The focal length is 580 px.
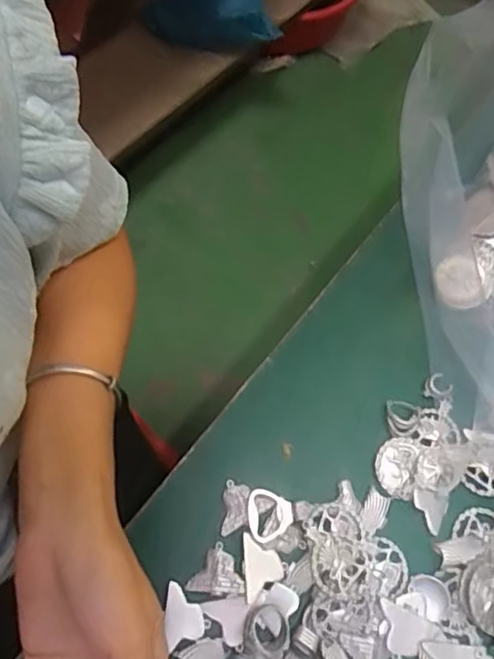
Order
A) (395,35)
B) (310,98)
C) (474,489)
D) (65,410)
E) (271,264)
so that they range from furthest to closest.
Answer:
(395,35), (310,98), (271,264), (474,489), (65,410)

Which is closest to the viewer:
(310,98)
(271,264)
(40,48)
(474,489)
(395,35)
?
(40,48)

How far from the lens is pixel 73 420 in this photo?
1.034 ft

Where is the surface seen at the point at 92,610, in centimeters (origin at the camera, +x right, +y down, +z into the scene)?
(-6.9, 12.4, 26.3)

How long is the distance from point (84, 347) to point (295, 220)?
3.254ft

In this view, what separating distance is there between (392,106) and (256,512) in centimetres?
120.6

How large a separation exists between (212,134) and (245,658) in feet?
3.916

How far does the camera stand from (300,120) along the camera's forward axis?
137.4 centimetres

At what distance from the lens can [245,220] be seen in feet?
4.244

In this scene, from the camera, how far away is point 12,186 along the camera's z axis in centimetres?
25.0

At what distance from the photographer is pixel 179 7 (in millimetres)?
1163

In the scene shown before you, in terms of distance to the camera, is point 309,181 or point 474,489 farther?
point 309,181

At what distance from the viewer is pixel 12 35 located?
22.7 centimetres

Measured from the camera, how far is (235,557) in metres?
0.348

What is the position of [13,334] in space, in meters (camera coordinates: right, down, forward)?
(-0.118, 0.002, 0.287)

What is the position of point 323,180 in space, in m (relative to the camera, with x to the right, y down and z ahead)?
(0.178, -0.347, 1.320)

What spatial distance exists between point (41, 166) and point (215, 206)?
3.513 ft

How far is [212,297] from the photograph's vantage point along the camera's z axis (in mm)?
1204

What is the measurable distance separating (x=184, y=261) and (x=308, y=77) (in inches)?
23.84

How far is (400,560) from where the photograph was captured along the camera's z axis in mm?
356

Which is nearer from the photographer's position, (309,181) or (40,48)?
(40,48)

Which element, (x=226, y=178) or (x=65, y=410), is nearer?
(x=65, y=410)
